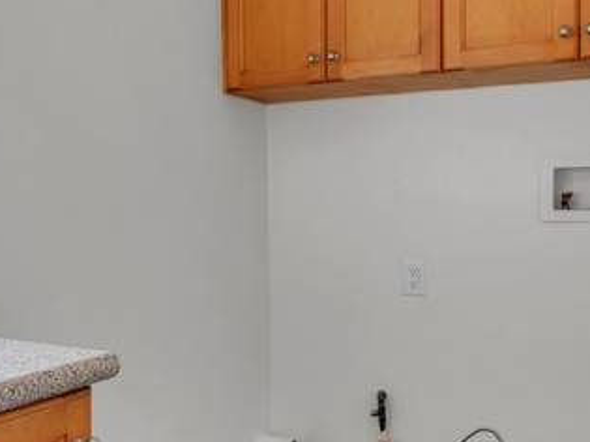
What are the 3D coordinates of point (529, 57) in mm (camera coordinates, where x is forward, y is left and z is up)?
(2175, -643, 443)

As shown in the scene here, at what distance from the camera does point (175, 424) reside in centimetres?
230

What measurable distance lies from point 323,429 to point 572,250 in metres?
1.08

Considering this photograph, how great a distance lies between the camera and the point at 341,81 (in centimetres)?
245

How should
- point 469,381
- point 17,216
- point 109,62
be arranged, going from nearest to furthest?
point 17,216 < point 109,62 < point 469,381

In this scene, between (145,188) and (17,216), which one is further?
(145,188)

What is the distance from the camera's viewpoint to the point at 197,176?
96.9 inches

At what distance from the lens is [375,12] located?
2.41m

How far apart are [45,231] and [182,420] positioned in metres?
0.81

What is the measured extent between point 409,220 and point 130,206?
3.21 feet

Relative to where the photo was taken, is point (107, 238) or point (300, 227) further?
point (300, 227)

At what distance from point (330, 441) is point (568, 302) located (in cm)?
98

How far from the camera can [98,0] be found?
82.1 inches

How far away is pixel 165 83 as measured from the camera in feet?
7.65

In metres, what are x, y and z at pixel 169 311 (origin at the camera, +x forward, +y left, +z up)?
(2.30, 0.39, -0.28)

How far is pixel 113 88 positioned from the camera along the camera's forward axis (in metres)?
2.11

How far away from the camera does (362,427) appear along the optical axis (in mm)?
2672

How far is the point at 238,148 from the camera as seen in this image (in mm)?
2706

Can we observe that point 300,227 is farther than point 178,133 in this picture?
Yes

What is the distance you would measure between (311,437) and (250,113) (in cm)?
121

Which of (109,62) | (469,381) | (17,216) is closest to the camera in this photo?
(17,216)

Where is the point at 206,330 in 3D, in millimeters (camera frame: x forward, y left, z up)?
(2485, 296, -369)

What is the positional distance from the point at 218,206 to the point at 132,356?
2.12 feet
